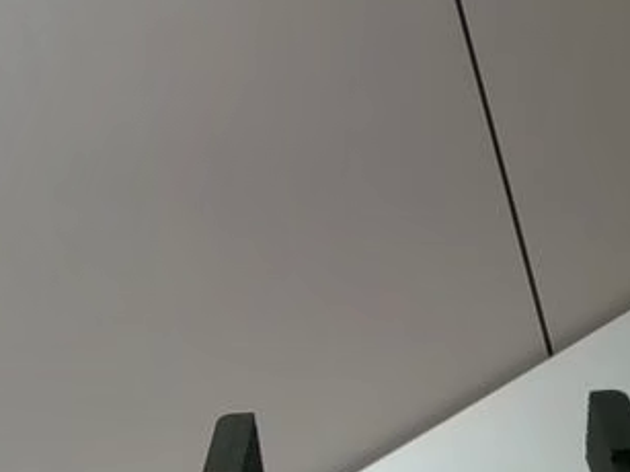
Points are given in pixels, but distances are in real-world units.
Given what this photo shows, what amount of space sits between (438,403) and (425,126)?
7.84 inches

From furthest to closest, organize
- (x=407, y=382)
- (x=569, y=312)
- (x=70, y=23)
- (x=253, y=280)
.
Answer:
1. (x=569, y=312)
2. (x=407, y=382)
3. (x=253, y=280)
4. (x=70, y=23)

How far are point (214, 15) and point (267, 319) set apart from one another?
189mm

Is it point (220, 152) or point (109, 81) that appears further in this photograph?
point (220, 152)

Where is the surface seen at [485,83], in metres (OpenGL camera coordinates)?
(0.116, 0.104, -0.538)

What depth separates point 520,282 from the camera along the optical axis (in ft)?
1.926

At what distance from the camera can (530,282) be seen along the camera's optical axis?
592mm

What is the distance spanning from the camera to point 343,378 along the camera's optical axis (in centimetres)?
54.9

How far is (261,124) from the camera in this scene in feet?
1.598

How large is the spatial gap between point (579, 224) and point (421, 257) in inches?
5.33

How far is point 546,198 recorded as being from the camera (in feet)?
1.898

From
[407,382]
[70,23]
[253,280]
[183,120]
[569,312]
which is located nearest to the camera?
[70,23]

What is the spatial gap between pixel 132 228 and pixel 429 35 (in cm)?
22.2

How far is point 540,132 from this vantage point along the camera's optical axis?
0.564 metres

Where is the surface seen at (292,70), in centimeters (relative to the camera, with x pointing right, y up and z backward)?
(-1.3, 10.0, -48.6)

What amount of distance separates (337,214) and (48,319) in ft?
0.590

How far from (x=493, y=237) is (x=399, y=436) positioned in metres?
0.154

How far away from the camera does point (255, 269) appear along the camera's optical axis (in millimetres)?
508

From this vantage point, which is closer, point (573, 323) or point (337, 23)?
point (337, 23)

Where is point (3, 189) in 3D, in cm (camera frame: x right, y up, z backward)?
(-16.5, 2.5, -44.3)

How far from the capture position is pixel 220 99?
1.555 ft

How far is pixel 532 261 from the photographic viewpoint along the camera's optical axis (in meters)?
0.587

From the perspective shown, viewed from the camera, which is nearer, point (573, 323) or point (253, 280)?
point (253, 280)
